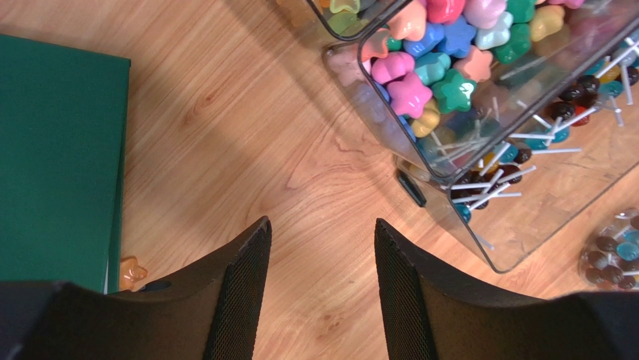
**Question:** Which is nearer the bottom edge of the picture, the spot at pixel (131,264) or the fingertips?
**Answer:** The spot at pixel (131,264)

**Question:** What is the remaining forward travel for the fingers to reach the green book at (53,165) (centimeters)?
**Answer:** 1.6 cm

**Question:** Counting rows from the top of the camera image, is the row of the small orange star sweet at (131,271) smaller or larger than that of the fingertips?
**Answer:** Larger

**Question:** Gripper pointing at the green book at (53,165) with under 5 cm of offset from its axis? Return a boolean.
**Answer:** False

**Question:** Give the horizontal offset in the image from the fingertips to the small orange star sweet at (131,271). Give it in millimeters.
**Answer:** Left 115 mm

